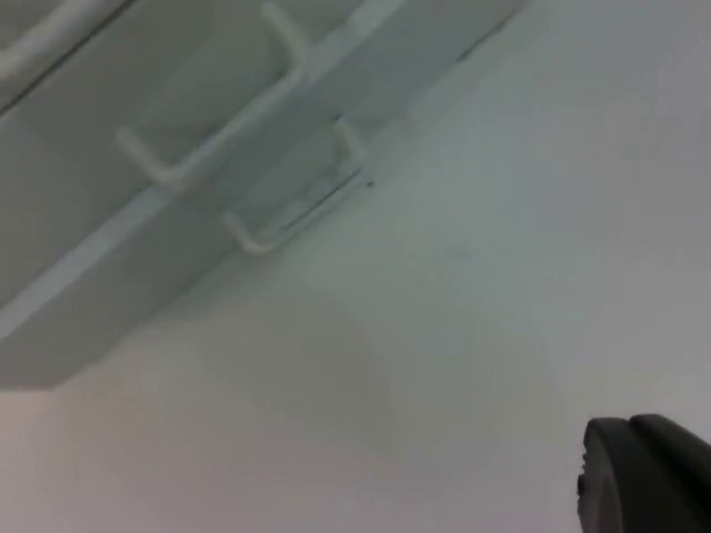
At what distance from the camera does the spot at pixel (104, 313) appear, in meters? Somewhere near 0.317 meters.
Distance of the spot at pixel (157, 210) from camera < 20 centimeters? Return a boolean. False
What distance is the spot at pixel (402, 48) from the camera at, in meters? I'd say 0.293 meters.
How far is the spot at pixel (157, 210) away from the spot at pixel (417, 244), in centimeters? The distance is about 12.9 centimeters.
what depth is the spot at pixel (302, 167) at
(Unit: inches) It's 12.6 inches away.
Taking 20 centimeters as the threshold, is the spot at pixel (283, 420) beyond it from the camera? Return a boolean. True
